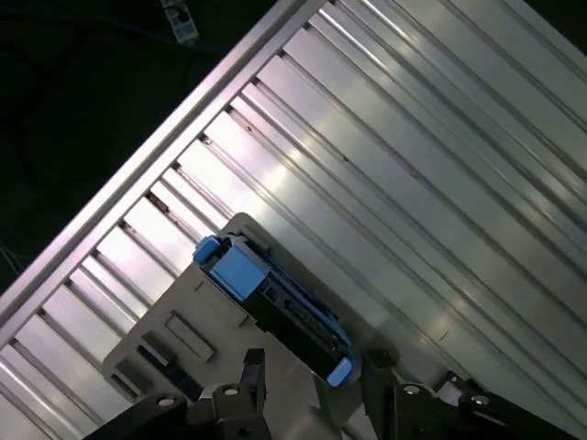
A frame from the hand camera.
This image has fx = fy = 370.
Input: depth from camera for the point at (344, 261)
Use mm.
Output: About 372 millimeters.
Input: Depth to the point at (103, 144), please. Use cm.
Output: 117.5 centimeters, roughly.
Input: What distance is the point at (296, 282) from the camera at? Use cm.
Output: Somewhere near 35.2 centimeters.
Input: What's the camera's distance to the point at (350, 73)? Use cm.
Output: About 37.8 centimeters.
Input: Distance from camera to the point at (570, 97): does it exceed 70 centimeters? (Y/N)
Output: N
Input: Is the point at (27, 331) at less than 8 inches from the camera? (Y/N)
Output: N
